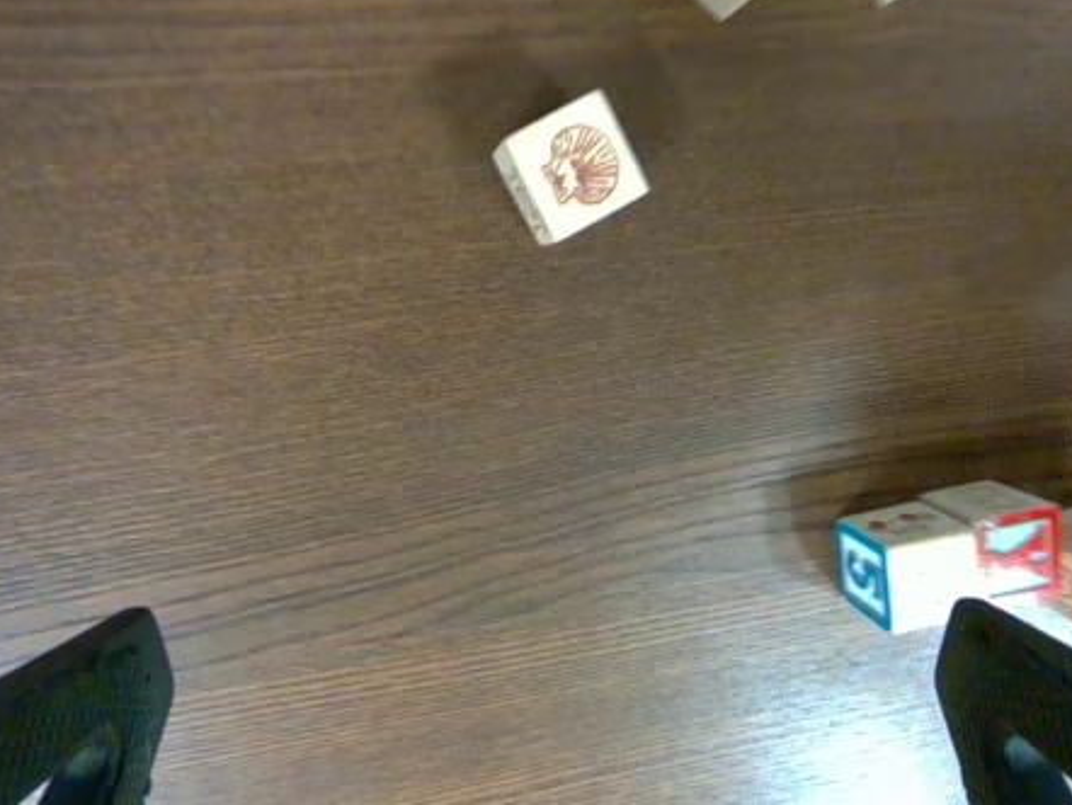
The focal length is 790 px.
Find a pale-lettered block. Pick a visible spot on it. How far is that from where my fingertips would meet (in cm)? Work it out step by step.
Where the fingertips would meet: pixel (552, 649), depth: about 9.5 cm
Pale-lettered block: pixel (905, 549), depth: about 23.8 cm
Ahead = object depth - fingertip depth = 23.8 - 9.5 = 14.3 cm
Right of the fingertips: about 10.6 cm
Down from the fingertips: about 2.0 cm
Distance = sqrt(ahead^2 + right^2 + down^2) = sqrt(14.3^2 + 10.6^2 + 2.0^2) = 17.9 cm
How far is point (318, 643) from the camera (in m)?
0.24
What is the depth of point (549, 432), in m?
0.25
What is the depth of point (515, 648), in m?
0.25
